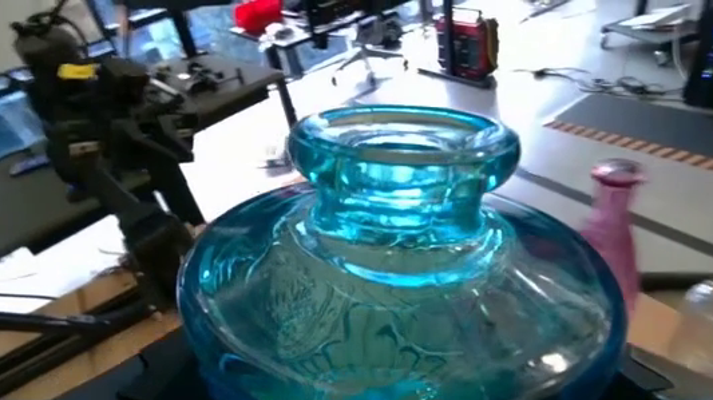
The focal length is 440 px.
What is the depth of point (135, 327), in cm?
71.9
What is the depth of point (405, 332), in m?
0.063
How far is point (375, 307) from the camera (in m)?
0.065
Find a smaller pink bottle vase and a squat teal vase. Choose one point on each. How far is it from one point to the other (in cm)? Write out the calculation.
Smaller pink bottle vase: at (620, 174), depth ~ 30.8 cm
Squat teal vase: at (405, 313), depth ~ 6.4 cm
Difference across the image ~ 20.3 cm
Depth difference = 30.8 - 6.4 = 24.4 cm
Straight-line distance = sqrt(difference across the image**2 + depth difference**2) = sqrt(20.3**2 + 24.4**2) = 31.7 cm
